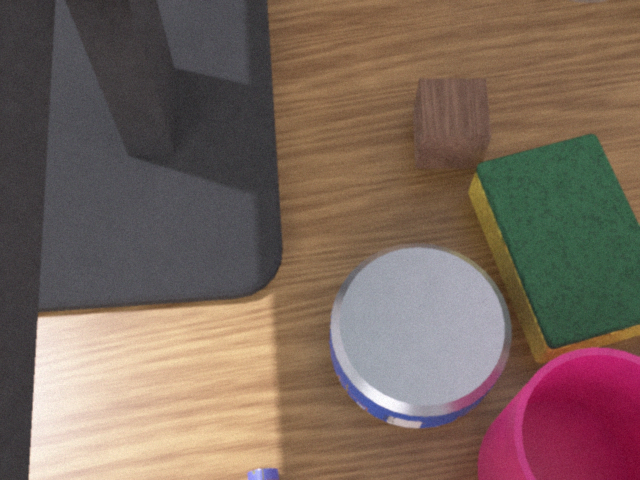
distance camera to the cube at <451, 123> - 45.3cm
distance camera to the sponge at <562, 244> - 43.0cm
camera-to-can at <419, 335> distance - 40.8cm
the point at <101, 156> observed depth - 47.4cm
